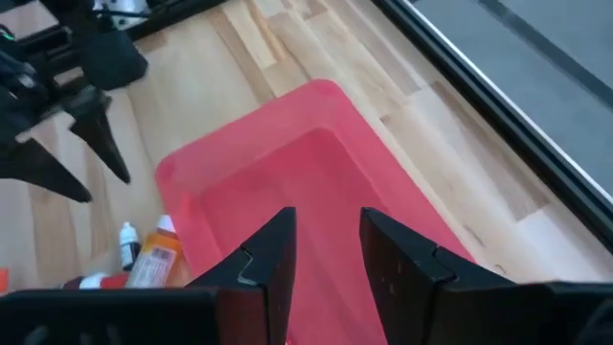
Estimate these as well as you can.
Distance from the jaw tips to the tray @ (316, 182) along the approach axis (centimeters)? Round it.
approx. 21 centimeters

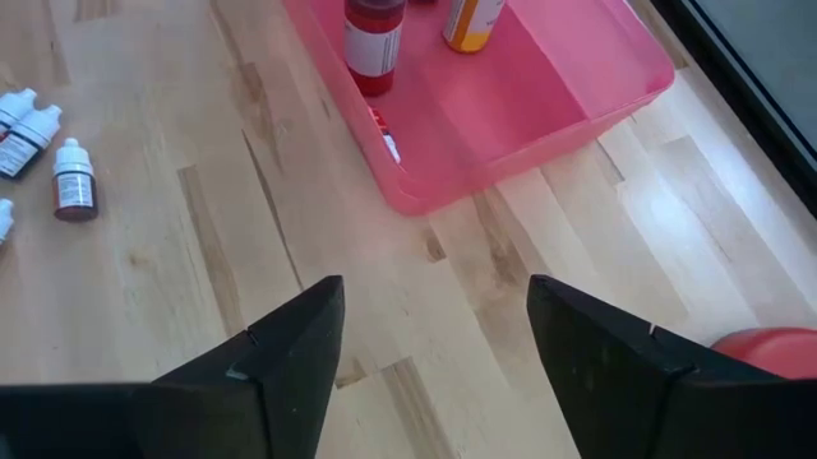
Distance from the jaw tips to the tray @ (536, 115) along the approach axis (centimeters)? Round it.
approx. 21 centimeters

